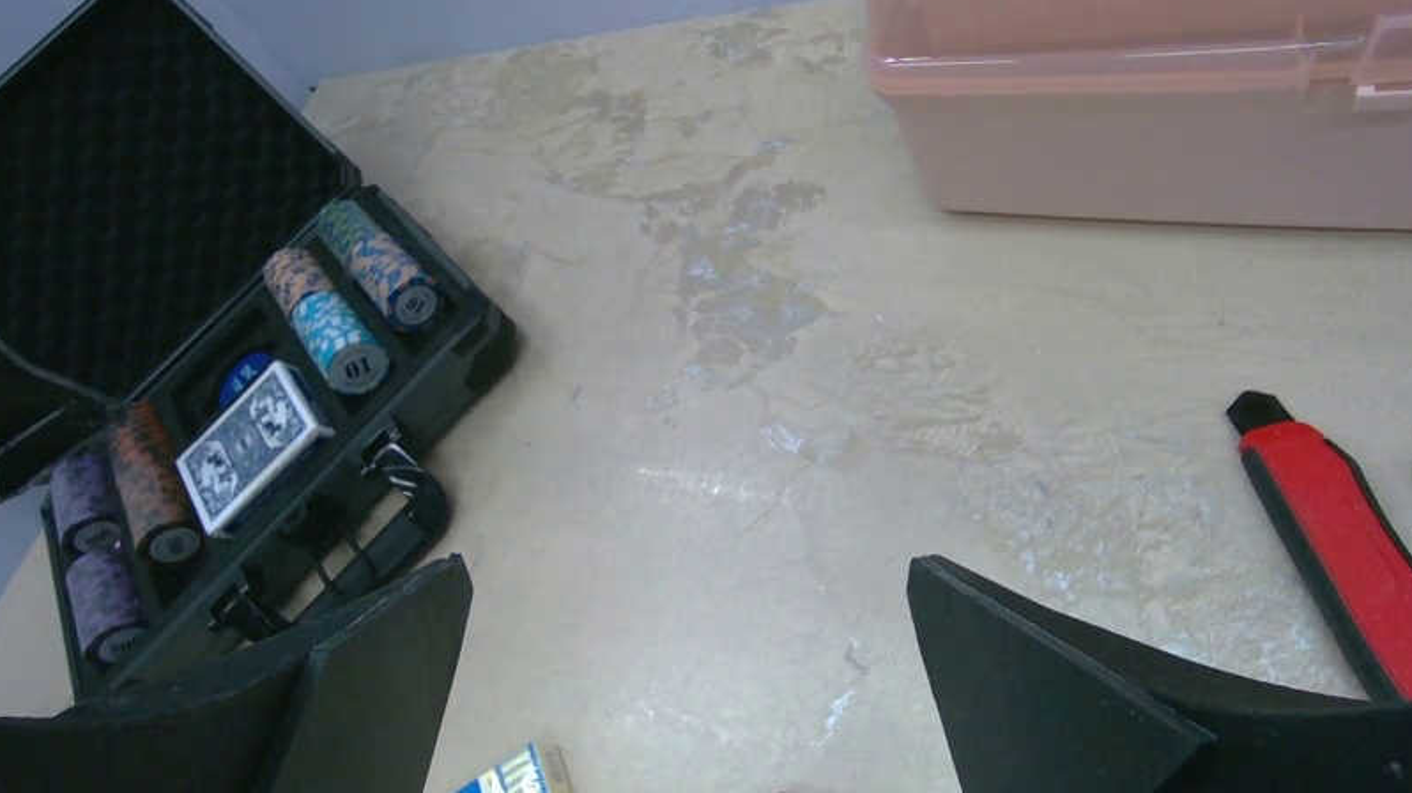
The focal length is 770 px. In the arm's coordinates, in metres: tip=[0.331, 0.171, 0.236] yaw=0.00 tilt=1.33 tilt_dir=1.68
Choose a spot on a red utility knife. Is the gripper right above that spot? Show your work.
Red utility knife: pixel (1366, 579)
Spot straight below the gripper: (901, 728)
Offset right in the image ≈ 0.172 m
Offset up in the image ≈ 0.033 m
Image right, in the arm's axes = (cos(yaw), sin(yaw)) = (cos(0.00), sin(0.00)) = (1.000, 0.000)
Image up, in the arm's axes = (-sin(yaw), cos(yaw)) = (0.000, 1.000)
Move = offset right × image right + offset up × image up = 0.172 × (1.000, 0.000) + 0.033 × (0.000, 1.000) = (0.172, 0.033) m
New position = tip + move = (0.331, 0.171) + (0.172, 0.033) = (0.503, 0.204) m
Length of the move = √(0.172² + 0.033²) = 0.175 m
Lined up (within 0.02 m)? 0.175 ≥ 0.02, so no
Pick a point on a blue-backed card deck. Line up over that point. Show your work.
Blue-backed card deck: pixel (266, 429)
Spot straight below the gripper: (901, 728)
Offset right in the image ≈ -0.341 m
Offset up in the image ≈ 0.179 m
Image right, in the arm's axes = (cos(yaw), sin(yaw)) = (cos(0.00), sin(0.00)) = (1.000, 0.000)
Image up, in the arm's axes = (-sin(yaw), cos(yaw)) = (0.000, 1.000)
Move = offset right × image right + offset up × image up = -0.341 × (1.000, 0.000) + 0.179 × (0.000, 1.000) = (-0.341, 0.179) m
New position = tip + move = (0.331, 0.171) + (-0.341, 0.179) = (-0.010, 0.350) m
Length of the move = √((-0.341)² + 0.179²) = 0.385 m
Lined up to begin with (within 0.02 m)? 0.385 ≥ 0.02, so no
